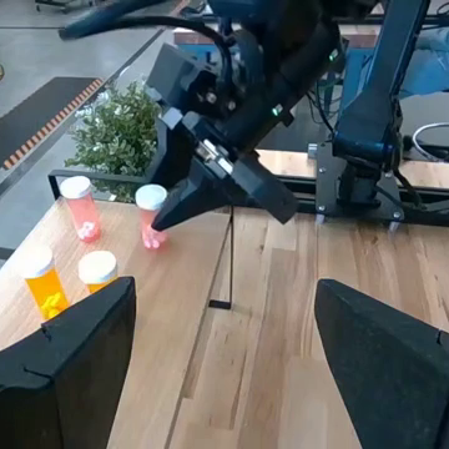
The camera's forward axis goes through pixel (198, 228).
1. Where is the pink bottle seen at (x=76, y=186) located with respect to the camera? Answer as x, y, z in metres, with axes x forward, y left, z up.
(0.369, 0.110, 0.038)
